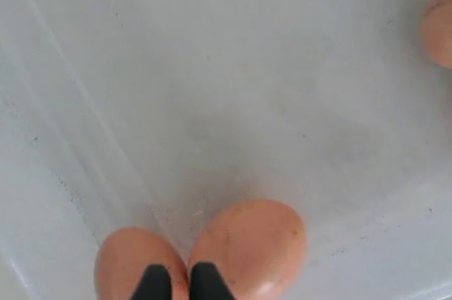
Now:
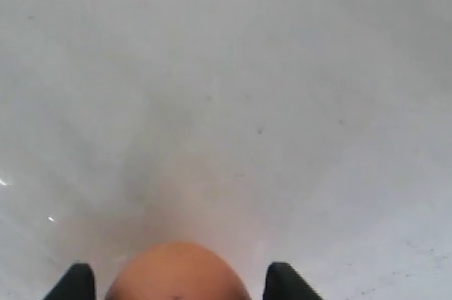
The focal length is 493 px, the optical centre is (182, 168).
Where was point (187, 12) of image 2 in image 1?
[274, 151]
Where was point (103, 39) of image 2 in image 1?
[231, 156]
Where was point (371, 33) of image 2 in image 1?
[353, 174]
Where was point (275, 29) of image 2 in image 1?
[312, 165]
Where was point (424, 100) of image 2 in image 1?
[374, 209]
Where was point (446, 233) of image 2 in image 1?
[383, 284]
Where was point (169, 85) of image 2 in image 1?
[257, 182]
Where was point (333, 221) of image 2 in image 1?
[326, 270]
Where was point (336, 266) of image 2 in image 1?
out of view
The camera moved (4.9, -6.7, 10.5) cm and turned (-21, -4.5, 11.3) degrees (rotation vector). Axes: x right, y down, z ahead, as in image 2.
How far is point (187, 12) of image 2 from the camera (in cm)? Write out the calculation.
In image 1: (274, 151)
Lens distortion: small
Without the rotation = (274, 151) rotated by (21, 4.5, -11.3) degrees = (301, -67)
Parallax in x = 301 - 187 = 114 px
Pixels from centre = 301 - 182 = 119 px
Depth = (focal length * move right - pixels from centre * move ahead) / parallax = (493 * 4.9 - 119 * 10.5) / 114 = (2415.7 - 1249.5) / 114 = 1166.2 / 114 = 10.2 cm
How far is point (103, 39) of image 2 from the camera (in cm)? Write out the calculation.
In image 1: (231, 156)
Lens distortion: small
Without the rotation = (231, 156) rotated by (21, 4.5, -11.3) degrees = (254, -50)
Parallax in x = 254 - 103 = 151 px
Pixels from centre = 254 - 182 = 72 px
Depth = (focal length * move right - pixels from centre * move ahead) / parallax = (493 * 4.9 - 72 * 10.5) / 151 = (2415.7 - 756) / 151 = 1659.7 / 151 = 11.0 cm
